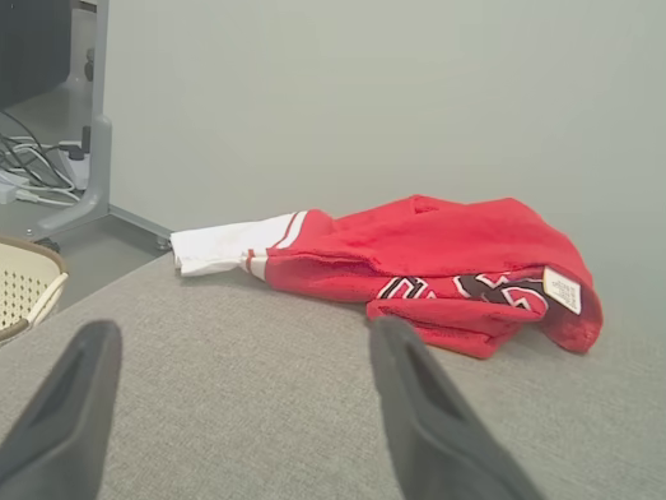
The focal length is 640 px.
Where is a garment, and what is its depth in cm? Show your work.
Position in the image: (447, 272)
Opposite edges: (178, 269), (594, 280)
Apparent size = √((594 − 178)² + (280 − 269)²) = 416 px
Physical size ≈ 28.0 cm
Depth = focal length × physical size ÷ apparent size = 640 × 28.0 ÷ 416 = 43.1 cm
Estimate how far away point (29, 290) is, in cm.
89.7
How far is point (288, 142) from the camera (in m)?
0.97
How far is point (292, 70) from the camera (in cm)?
92.0
